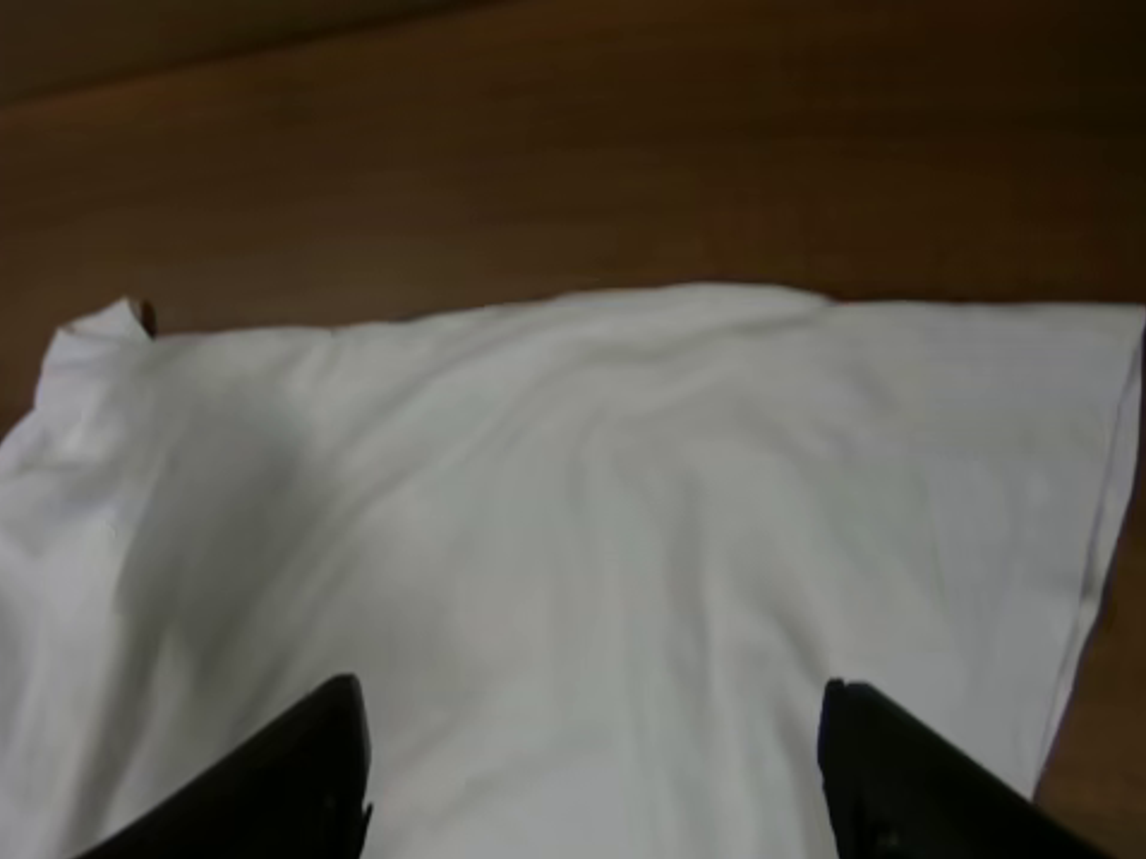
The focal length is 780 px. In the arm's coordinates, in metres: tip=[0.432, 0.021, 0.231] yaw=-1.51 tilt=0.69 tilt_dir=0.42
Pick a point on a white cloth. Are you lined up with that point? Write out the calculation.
White cloth: pixel (595, 512)
Where the gripper would land if it went straight down: (777, 634)
Gap right in the image ~ -0.081 m
Gap up in the image ~ 0.054 m
Image right, in the arm's axes = (cos(yaw), sin(yaw)) = (cos(-1.51), sin(-1.51)) = (0.061, -0.998)
Image up, in the arm's axes = (-sin(yaw), cos(yaw)) = (0.998, 0.061)
Move = gap right * image right + gap up * image up = -0.081 * (0.061, -0.998) + 0.054 * (0.998, 0.061) = (0.049, 0.084) m
Goal = tip + move = (0.432, 0.021) + (0.049, 0.084) = (0.481, 0.105) m
Length of the move = sqrt(0.049**2 + 0.084**2) = 0.097 m
Lined up (within 0.02 m)? 0.097 >= 0.02, so no
